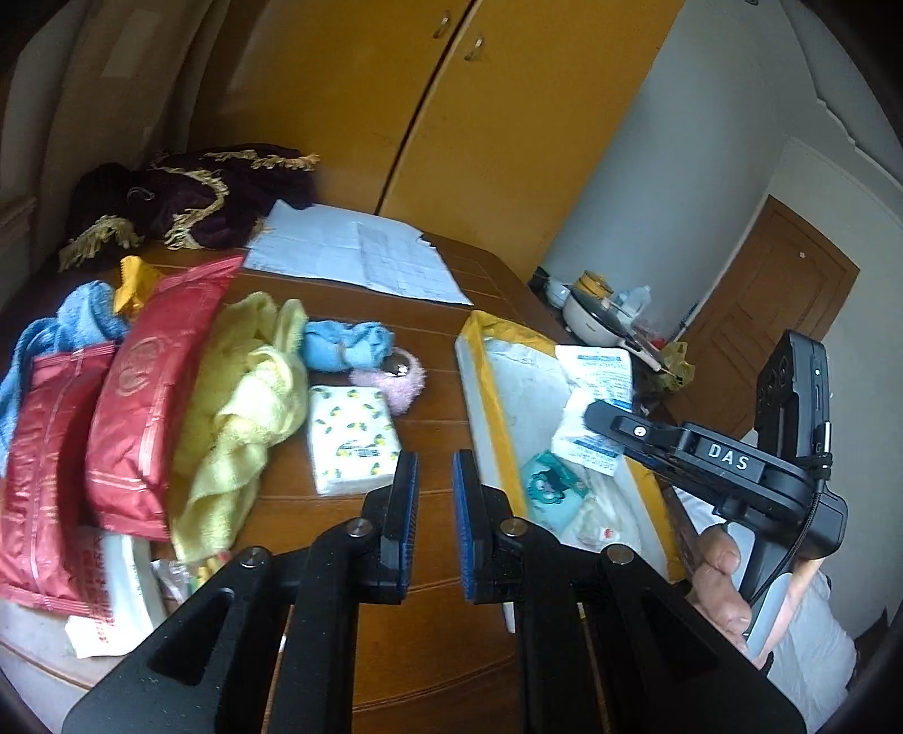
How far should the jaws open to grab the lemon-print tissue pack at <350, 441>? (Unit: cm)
6 cm
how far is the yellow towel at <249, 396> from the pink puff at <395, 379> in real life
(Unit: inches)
5 in
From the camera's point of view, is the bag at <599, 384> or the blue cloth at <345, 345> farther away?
The blue cloth
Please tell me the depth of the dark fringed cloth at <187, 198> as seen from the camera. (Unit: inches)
12 in
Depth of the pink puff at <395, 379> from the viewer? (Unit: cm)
26 cm
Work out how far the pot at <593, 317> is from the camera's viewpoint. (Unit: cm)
114 cm
